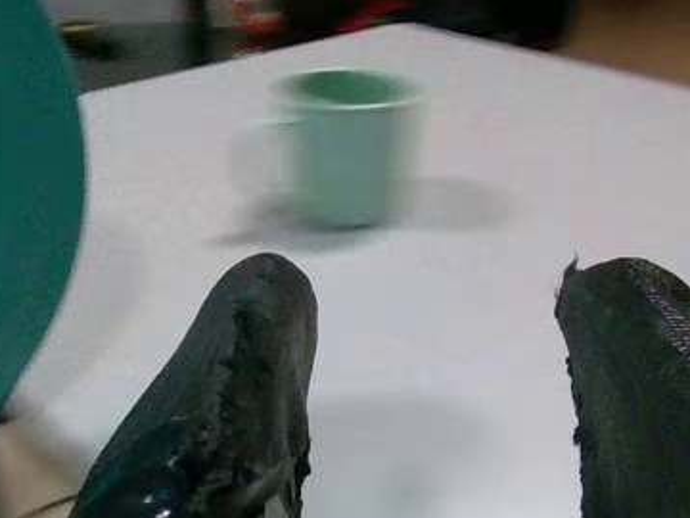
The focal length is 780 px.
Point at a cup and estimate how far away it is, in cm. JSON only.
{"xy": [357, 175], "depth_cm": 46.6}
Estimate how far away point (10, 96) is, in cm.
23.3
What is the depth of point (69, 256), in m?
0.249
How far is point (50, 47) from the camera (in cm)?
22.9
